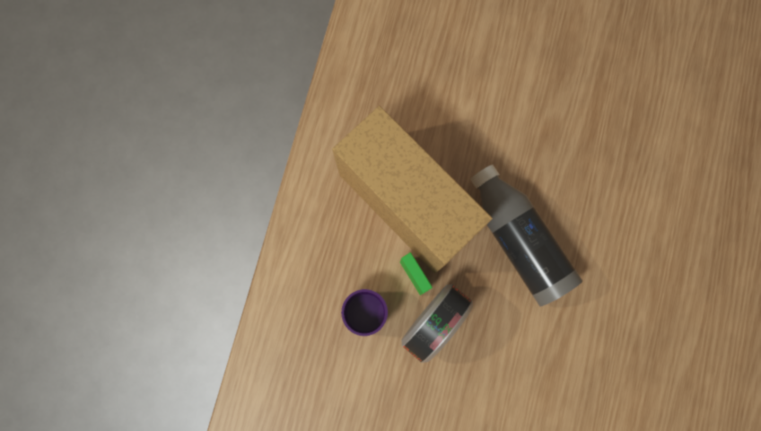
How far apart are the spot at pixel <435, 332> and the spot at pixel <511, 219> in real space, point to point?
150 mm.
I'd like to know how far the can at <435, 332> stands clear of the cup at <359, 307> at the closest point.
24 mm.
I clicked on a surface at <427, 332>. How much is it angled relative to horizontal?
21 degrees.
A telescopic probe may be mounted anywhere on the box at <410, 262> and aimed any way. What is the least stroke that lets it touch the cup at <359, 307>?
39 mm.
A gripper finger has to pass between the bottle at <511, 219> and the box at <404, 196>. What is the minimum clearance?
13 mm.
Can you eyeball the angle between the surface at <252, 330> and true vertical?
90 degrees.
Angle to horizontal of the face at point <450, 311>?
22 degrees.
